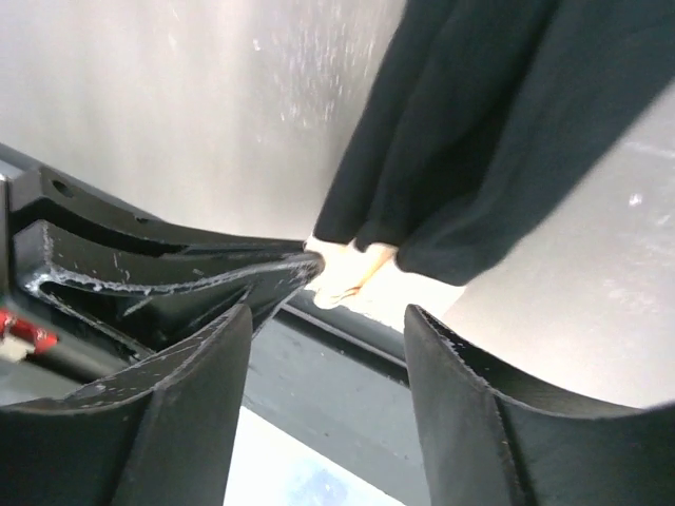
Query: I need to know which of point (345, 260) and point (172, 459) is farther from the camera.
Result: When point (345, 260) and point (172, 459) are compared by camera distance, the farther is point (345, 260).
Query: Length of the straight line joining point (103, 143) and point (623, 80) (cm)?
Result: In the real scene, point (103, 143) and point (623, 80) are separated by 33.9 centimeters, point to point.
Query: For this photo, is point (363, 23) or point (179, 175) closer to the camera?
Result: Out of point (363, 23) and point (179, 175), closest to the camera is point (363, 23).
